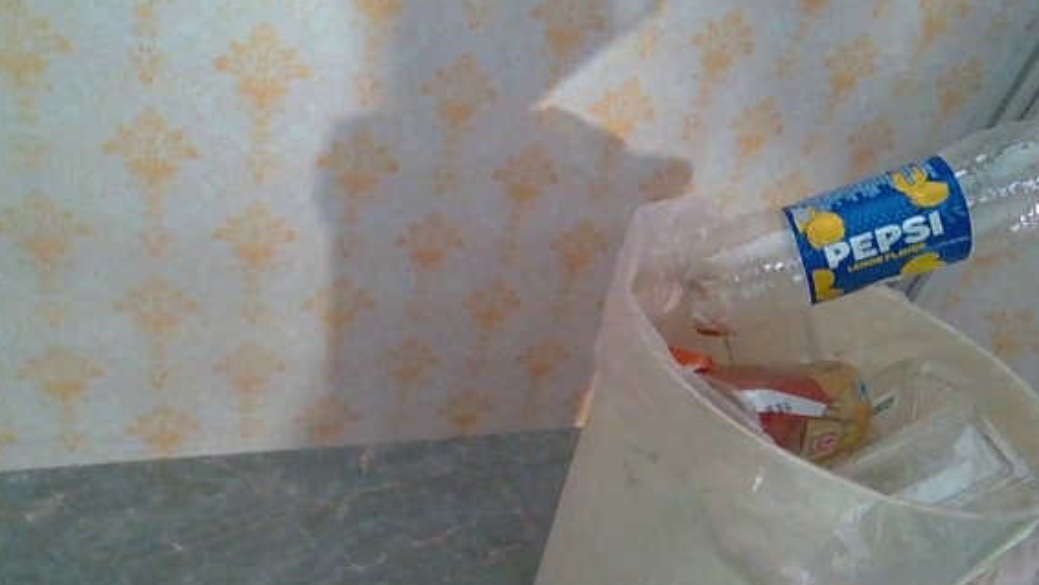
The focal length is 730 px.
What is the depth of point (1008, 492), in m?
0.38
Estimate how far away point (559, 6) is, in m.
0.52
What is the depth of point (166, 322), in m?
0.57
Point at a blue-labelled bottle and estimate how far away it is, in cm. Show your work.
Pixel: (988, 195)
Edges: (865, 178), (896, 279)
Apparent size = sqrt((896 - 865)^2 + (279 - 178)^2) = 106 px
Real size: about 5.3 cm
Depth = focal length * real size / apparent size = 730 * 5.3 / 106 = 36.5 cm
